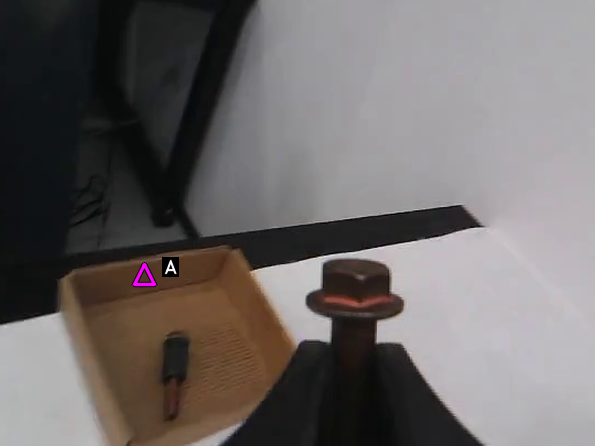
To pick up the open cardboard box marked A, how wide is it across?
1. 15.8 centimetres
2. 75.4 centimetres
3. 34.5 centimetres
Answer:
1
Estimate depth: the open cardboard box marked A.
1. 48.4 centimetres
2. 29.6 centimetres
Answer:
1
